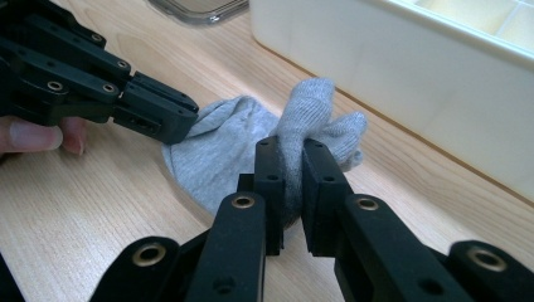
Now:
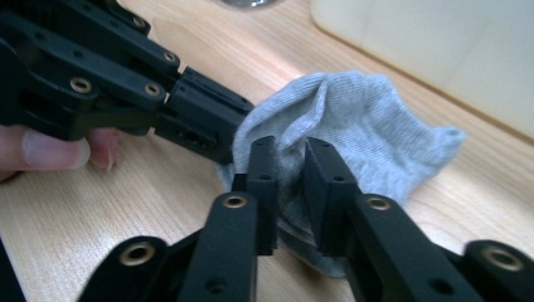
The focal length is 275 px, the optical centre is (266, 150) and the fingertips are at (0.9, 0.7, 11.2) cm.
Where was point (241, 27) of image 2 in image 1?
[193, 41]
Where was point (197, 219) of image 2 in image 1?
[146, 195]
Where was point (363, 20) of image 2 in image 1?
[288, 38]
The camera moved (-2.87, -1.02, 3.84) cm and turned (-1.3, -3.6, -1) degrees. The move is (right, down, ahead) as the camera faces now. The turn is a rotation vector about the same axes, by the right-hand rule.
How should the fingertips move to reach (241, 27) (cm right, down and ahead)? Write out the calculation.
In image 1: (193, 41)
Lens distortion: small
Corrected for the turn = (193, 41) rotated by (1.3, 3.6, 1) degrees = (213, 34)
Disparity in x = 213 - 241 = -28 px
Pixels from centre = 213 - 266 = -53 px
Depth = (focal length * move right - pixels from centre * move ahead) / disparity = (275 * (-2.87) - (-53) * 3.84) / (-28) = (-789.25 - (-203.52)) / (-28) = -585.73 / (-28) = 20.9 cm
Right of the camera ≈ -1.9 cm
Down from the camera ≈ -9.5 cm
Offset = (right, down, depth) - fingertips = (-1.9, -9.5, 20.9) - (0.9, 0.7, 11.2) = (-2.8, -10.2, 9.7) cm
Between the fingers? no
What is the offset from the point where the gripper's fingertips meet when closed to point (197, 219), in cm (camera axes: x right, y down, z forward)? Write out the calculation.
In image 1: (146, 195)
Lens distortion: small
Corrected for the turn = (146, 195) rotated by (1.3, 3.6, 1) degrees = (166, 186)
Disparity in y = 186 - 219 = -33 px
Pixels from centre = 186 - 150 = 36 px
Depth = (focal length * move down - pixels from centre * move ahead) / disparity = (275 * (-1.02) - 36 * 3.84) / (-33) = (-280.5 - 138.24) / (-33) = -418.74 / (-33) = 12.7 cm
Right of the camera = (x - centre x) * depth / focal length = (197 - 266) * 12.7 / 275 = -3.2 cm
Down from the camera = (y - centre y) * depth / focal length = (219 - 150) * 12.7 / 275 = 3.2 cm
Offset = (right, down, depth) - fingertips = (-3.2, 3.2, 12.7) - (0.9, 0.7, 11.2) = (-4.1, 2.5, 1.5) cm
Between the fingers? no
